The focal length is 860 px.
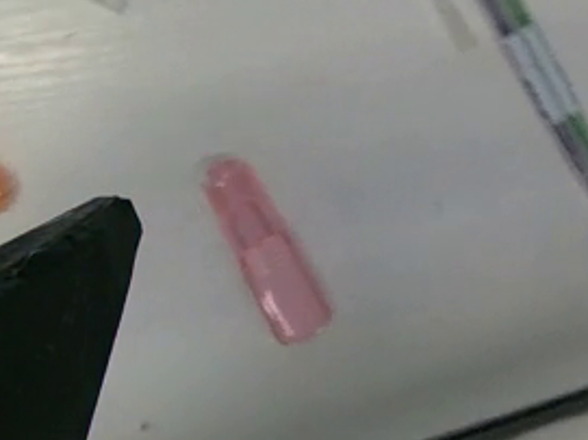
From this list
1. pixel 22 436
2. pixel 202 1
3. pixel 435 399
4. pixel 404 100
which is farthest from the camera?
pixel 435 399

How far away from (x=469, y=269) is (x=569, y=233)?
0.184 feet

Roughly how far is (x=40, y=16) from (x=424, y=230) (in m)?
0.19

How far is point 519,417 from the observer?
16.70 inches

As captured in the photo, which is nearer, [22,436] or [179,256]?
[22,436]

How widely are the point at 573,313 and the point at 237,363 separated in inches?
6.63

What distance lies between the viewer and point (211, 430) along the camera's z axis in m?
0.39

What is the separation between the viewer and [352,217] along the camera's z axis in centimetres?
39.1

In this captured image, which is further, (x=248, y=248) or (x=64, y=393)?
(x=248, y=248)

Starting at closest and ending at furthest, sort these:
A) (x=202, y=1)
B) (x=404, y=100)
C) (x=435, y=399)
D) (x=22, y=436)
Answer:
(x=22, y=436) → (x=202, y=1) → (x=404, y=100) → (x=435, y=399)

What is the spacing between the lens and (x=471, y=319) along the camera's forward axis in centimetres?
41.1

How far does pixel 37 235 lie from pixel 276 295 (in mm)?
250

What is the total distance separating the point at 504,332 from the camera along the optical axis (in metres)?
0.42

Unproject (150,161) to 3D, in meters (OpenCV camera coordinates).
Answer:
(-0.060, -0.025, 0.369)

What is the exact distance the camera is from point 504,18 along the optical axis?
1.280 ft

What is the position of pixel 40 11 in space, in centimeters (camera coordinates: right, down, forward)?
(-10.2, -8.5, 35.1)

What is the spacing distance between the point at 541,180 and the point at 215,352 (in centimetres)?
17.3

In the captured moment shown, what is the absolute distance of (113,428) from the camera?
383 mm

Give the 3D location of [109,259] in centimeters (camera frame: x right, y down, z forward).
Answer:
(-3.0, 0.6, 14.5)

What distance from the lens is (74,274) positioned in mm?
131

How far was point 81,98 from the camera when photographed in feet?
1.18

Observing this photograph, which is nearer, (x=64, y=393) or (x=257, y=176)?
(x=64, y=393)

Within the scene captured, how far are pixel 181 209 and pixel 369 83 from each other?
0.10 meters
